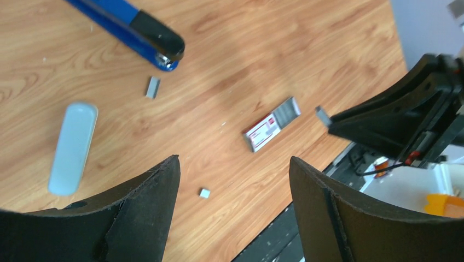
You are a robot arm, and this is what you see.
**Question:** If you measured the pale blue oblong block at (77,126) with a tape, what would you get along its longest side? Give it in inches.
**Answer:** 4.1 inches.

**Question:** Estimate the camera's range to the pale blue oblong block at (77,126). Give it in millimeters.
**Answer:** 245 millimeters.

